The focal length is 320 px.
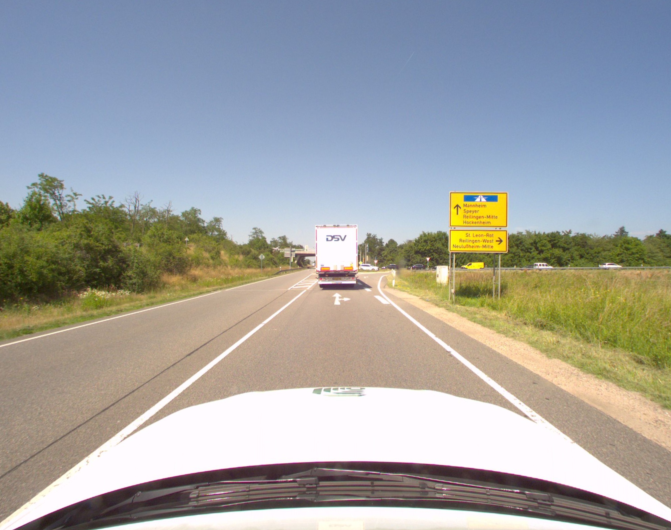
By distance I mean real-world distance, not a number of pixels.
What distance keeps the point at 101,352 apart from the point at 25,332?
11.6 ft

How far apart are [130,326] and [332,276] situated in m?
14.0

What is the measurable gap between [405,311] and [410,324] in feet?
7.24

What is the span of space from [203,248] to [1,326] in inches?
1386

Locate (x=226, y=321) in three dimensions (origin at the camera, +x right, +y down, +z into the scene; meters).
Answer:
(-3.01, 1.54, 8.90)

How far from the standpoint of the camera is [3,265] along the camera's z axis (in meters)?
11.6

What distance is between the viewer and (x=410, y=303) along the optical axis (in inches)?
531

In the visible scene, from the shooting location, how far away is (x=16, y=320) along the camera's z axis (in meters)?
9.27

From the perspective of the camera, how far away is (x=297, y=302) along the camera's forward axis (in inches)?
523

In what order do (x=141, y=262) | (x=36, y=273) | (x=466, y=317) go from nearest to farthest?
1. (x=466, y=317)
2. (x=36, y=273)
3. (x=141, y=262)

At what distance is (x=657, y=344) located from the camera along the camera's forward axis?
214 inches

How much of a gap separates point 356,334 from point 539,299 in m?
5.42

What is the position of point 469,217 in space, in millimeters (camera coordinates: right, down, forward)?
(5294, -1841, 12821)

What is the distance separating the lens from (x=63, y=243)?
17.1 m

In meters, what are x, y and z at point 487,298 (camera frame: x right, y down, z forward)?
(5.61, 1.24, 11.93)

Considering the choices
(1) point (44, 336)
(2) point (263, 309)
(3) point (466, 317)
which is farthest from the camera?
(2) point (263, 309)

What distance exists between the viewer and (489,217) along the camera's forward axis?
12788mm

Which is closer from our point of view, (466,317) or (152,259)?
(466,317)

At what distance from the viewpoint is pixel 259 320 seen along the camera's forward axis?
9127 millimetres

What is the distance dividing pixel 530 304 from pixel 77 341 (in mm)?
11770

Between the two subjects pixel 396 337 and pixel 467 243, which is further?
pixel 467 243

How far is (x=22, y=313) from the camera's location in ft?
35.6
